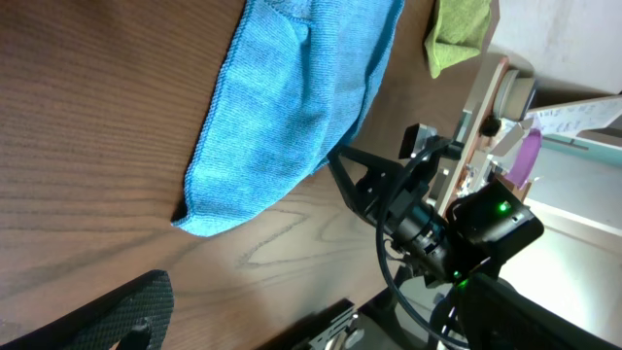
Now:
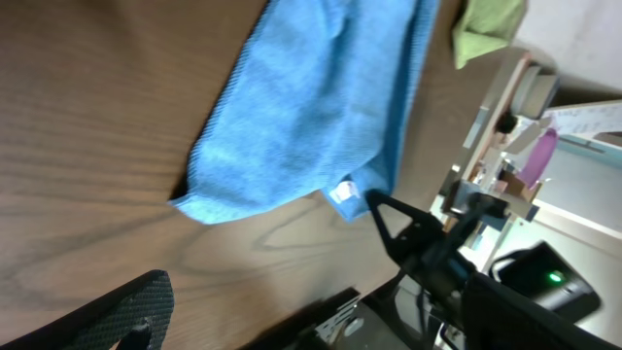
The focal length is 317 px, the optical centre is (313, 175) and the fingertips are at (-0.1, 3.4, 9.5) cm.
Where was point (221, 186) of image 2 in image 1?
[218, 202]
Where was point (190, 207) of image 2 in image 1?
[192, 226]
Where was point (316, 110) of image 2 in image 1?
[301, 115]
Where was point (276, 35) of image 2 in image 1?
[249, 55]
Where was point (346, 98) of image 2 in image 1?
[326, 97]
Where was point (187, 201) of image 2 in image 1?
[188, 222]
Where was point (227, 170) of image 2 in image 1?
[222, 186]
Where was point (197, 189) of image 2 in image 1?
[196, 208]
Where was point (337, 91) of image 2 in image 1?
[316, 93]
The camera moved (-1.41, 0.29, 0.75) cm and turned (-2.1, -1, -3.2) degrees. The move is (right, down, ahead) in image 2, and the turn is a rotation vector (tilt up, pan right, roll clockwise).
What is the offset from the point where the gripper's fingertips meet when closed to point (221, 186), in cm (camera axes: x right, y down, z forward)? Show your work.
In image 1: (218, 202)
Lens distortion: small
Without the rotation = (218, 202) rotated by (2.1, 1, 3.2) degrees = (223, 185)
Disparity in x = 223 - 221 = 2 px, too small to triangulate
Depth ≈ 23.2 cm
Right of the camera = (x - centre x) × depth / focal length = (221 - 313) × 23.2 / 317 = -6.7 cm
Down from the camera = (y - centre y) × depth / focal length = (186 - 175) × 23.2 / 317 = 0.8 cm
From the fingertips = (right, down, depth) - fingertips = (-6.7, 0.8, 23.2) - (-0.1, 3.4, 9.5) = (-6.6, -2.6, 13.7) cm
Would closing now pinch that exact spot? no
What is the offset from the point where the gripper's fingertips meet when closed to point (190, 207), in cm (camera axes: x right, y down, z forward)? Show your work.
In image 1: (192, 226)
Lens distortion: small
Without the rotation = (192, 226) rotated by (2.1, 1, 3.2) degrees = (197, 207)
Disparity in x = 197 - 190 = 7 px, too small to triangulate
Depth ≈ 21.7 cm
Right of the camera = (x - centre x) × depth / focal length = (190 - 313) × 21.7 / 317 = -8.4 cm
Down from the camera = (y - centre y) × depth / focal length = (207 - 175) × 21.7 / 317 = 2.2 cm
From the fingertips = (right, down, depth) - fingertips = (-8.4, 2.2, 21.7) - (-0.1, 3.4, 9.5) = (-8.3, -1.2, 12.2) cm
Would closing now pinch that exact spot? no
